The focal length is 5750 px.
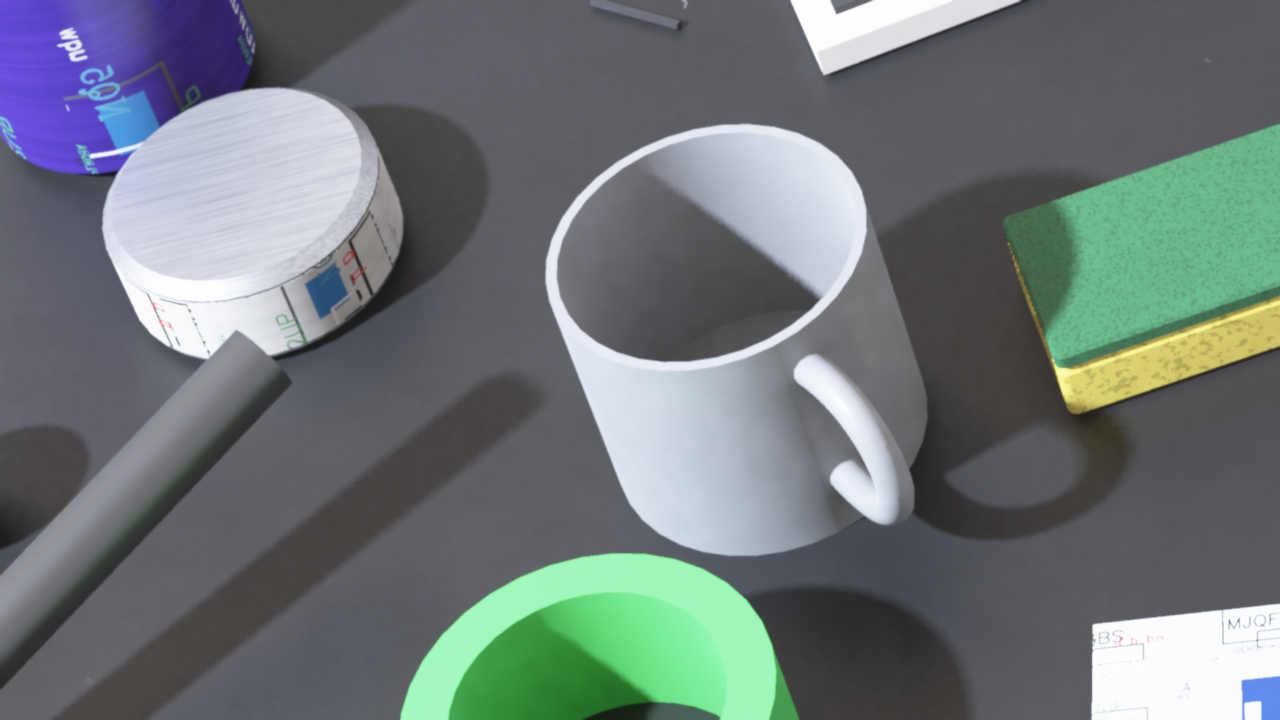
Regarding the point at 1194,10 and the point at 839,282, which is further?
the point at 1194,10

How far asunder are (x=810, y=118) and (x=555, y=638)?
22.6 cm

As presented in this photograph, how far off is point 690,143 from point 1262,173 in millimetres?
160

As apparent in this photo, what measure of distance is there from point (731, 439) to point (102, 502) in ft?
0.574

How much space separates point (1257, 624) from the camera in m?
1.488

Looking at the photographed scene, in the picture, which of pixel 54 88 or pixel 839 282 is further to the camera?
pixel 54 88

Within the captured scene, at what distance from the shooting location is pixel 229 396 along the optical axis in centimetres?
158.6

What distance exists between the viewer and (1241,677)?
1.477m

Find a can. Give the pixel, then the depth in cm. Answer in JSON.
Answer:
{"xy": [253, 222], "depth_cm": 167.9}

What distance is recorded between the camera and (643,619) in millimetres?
1538

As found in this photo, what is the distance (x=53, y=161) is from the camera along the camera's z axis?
1.755 m

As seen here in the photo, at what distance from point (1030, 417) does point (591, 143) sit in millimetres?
187

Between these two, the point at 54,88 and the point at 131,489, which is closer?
the point at 131,489

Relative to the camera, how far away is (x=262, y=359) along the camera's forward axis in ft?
5.210

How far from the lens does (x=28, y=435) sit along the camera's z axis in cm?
169.5

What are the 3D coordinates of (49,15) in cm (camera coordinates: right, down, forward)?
(-17.5, -10.2, 170.3)

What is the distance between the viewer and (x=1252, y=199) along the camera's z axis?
159.9cm

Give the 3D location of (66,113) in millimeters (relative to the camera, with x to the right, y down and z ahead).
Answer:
(-173, -74, 1734)
